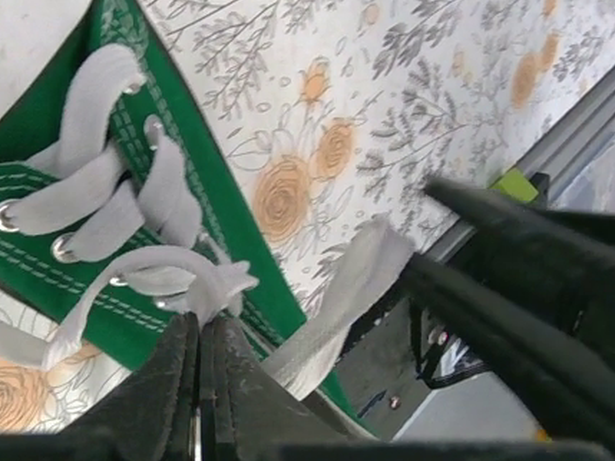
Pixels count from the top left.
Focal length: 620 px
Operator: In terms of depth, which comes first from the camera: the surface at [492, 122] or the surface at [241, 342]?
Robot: Closer: the surface at [241, 342]
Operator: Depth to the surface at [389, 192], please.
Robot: 36.0cm.
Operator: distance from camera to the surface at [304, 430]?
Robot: Close to 7.9cm.
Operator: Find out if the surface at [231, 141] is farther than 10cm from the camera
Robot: yes
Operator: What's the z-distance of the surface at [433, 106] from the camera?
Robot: The camera is 37.2cm from the surface at [433, 106].
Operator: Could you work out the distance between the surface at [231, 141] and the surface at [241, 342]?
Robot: roughly 14.1cm
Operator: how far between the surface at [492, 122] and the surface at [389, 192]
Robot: Close to 12.6cm.
